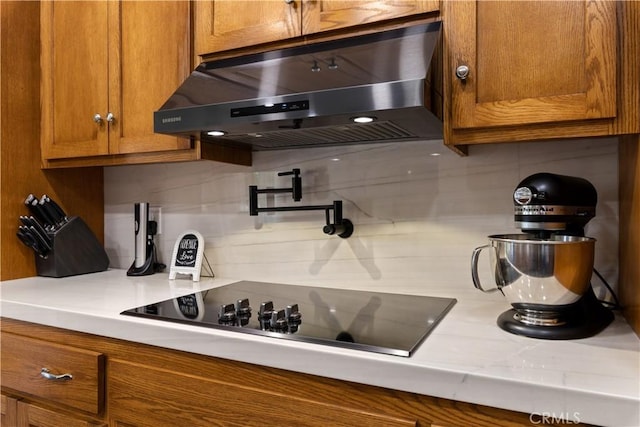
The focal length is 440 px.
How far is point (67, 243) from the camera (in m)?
1.756
